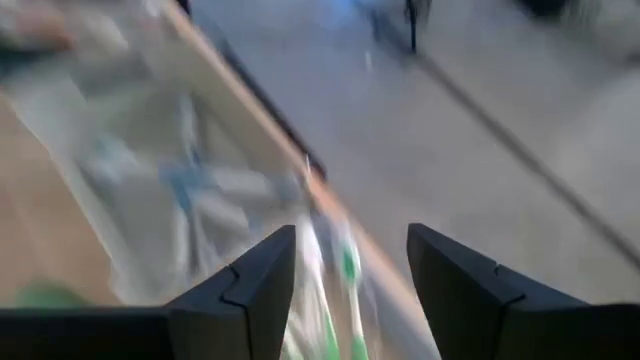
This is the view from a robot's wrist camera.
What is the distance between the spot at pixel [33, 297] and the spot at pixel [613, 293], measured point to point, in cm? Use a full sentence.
Going straight from the spot at pixel [33, 297] to the spot at pixel [613, 293] covers 178.3 cm.
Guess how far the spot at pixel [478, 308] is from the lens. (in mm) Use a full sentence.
The spot at pixel [478, 308] sits 65 mm from the camera.
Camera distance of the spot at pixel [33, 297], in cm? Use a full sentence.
The distance from the camera to the spot at pixel [33, 297] is 22.9 cm.
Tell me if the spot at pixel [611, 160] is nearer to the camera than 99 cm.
No
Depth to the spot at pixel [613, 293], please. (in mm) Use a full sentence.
The range from the camera to the spot at pixel [613, 293] is 1298 mm.
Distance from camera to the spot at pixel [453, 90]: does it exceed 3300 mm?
No
